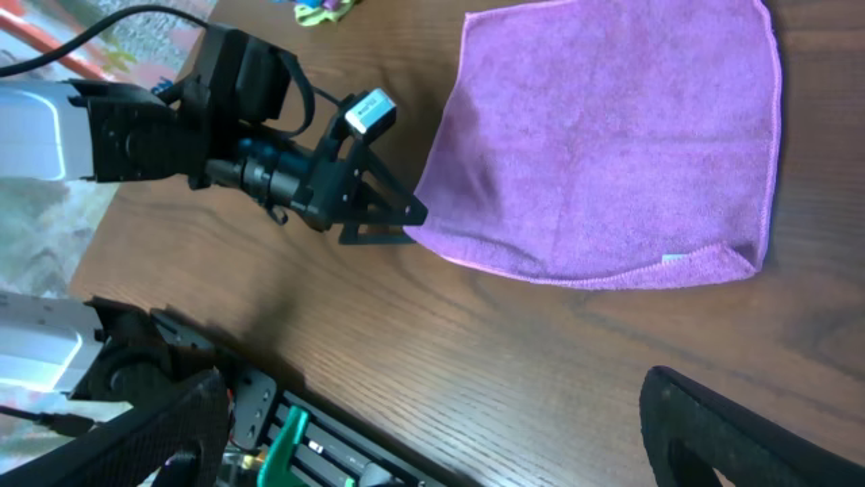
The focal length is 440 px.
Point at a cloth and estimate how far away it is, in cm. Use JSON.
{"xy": [596, 188], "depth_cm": 36.3}
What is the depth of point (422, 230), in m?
0.426
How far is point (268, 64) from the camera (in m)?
0.345
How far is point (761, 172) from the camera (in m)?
0.308
